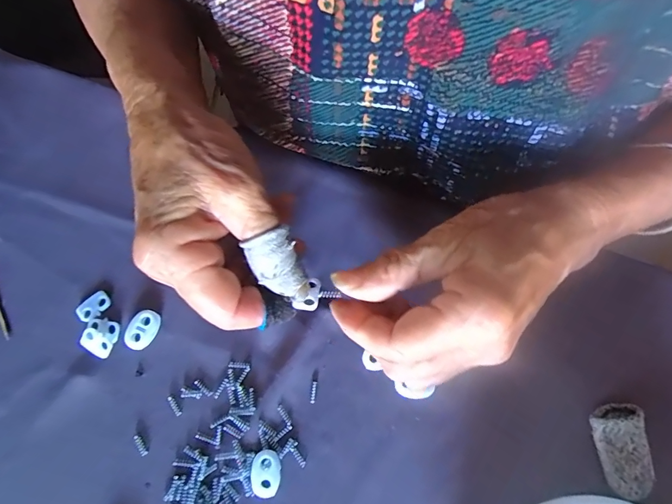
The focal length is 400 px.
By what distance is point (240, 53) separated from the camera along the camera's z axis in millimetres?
217

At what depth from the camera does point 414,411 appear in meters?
0.227

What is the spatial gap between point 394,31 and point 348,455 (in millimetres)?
213

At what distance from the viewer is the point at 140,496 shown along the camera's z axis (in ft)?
0.699

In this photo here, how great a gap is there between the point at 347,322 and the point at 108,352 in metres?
0.142

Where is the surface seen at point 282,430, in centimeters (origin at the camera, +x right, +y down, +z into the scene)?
(-2.9, 9.8, 22.1)

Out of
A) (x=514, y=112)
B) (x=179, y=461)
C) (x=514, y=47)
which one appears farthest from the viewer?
(x=179, y=461)

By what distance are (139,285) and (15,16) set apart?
0.571 meters

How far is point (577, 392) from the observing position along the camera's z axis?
235mm

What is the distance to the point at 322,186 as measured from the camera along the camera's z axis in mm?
261

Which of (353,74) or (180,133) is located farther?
(353,74)

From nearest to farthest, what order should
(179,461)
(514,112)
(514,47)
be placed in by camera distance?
1. (514,47)
2. (514,112)
3. (179,461)

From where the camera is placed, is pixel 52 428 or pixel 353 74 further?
pixel 52 428

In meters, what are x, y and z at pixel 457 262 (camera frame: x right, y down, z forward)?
(0.054, 0.005, 0.179)

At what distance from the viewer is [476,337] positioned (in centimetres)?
15.9

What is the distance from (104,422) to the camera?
0.732 feet

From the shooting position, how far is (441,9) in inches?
6.34

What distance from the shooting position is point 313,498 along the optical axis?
0.215 metres

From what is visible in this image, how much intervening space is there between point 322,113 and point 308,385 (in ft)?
0.498

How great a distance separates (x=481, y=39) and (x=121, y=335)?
9.34 inches

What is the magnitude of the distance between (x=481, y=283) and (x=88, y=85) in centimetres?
28.6

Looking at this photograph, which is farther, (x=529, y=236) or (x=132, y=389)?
(x=132, y=389)

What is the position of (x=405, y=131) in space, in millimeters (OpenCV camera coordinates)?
(39, -67, 225)
